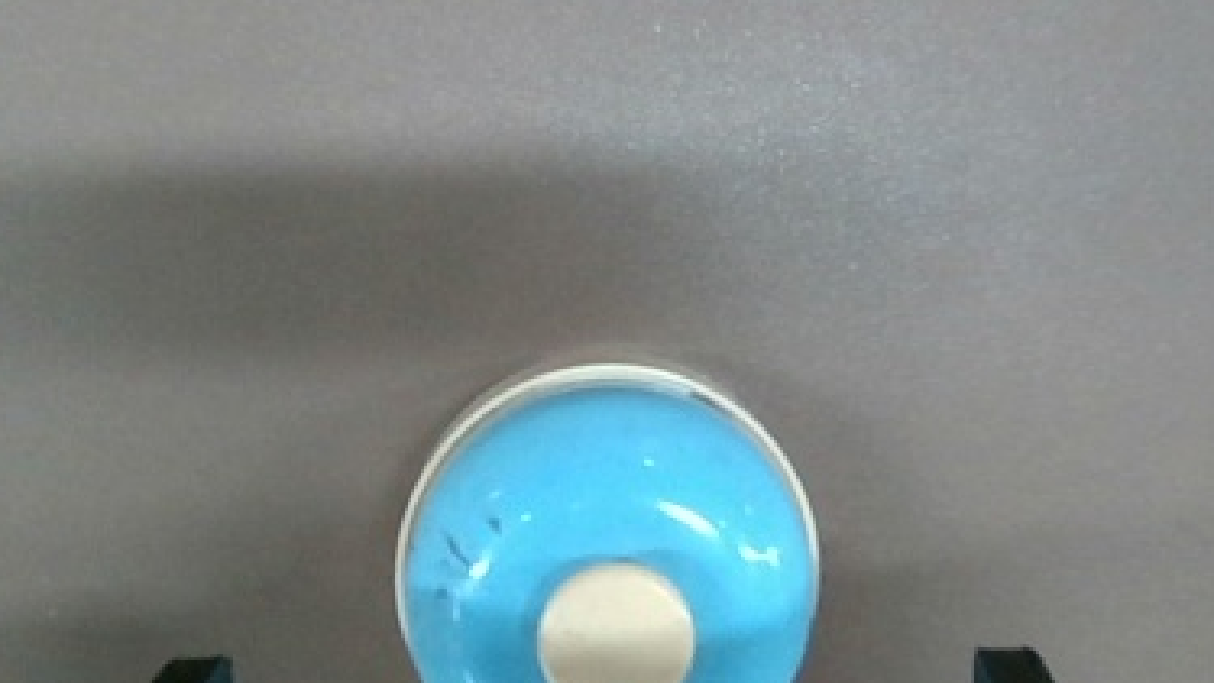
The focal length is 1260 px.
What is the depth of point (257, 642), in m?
0.196
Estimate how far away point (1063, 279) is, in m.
0.204
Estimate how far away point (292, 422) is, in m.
0.195
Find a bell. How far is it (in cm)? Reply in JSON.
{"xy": [610, 584], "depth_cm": 15.9}
